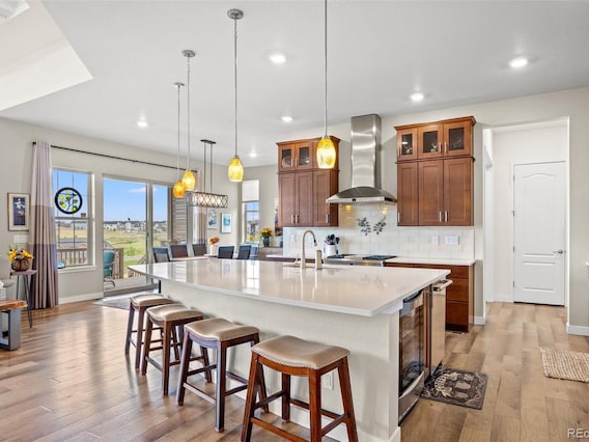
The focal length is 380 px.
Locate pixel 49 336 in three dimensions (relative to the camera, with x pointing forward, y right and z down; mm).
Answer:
(4370, -2796, 1320)

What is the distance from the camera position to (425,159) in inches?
196

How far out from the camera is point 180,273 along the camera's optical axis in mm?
3057

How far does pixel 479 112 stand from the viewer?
16.1 ft

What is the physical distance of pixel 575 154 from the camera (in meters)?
4.33

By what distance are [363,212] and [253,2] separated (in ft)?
11.9

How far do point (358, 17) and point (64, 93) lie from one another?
375cm

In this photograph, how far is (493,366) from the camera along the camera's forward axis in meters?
3.34

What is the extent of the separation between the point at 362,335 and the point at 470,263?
3.05 metres

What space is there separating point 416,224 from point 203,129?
3.74 metres

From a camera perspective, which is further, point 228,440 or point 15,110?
point 15,110

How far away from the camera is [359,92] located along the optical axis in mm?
4534

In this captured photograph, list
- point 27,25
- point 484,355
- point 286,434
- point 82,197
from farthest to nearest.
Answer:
1. point 82,197
2. point 27,25
3. point 484,355
4. point 286,434

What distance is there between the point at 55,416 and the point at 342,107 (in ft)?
14.5

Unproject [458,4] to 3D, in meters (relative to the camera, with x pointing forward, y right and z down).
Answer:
(2.72, 1.20, -1.58)

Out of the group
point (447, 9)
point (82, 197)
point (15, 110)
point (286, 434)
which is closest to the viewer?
point (286, 434)

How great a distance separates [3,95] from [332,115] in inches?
179

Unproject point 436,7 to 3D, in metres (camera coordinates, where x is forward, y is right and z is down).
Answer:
(2.77, 1.05, -1.58)

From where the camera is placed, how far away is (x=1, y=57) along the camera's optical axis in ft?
16.8

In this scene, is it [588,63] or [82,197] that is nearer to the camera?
[588,63]

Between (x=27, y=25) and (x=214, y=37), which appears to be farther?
(x=27, y=25)

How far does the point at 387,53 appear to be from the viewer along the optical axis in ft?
11.5

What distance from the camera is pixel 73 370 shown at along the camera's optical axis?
3.31 m
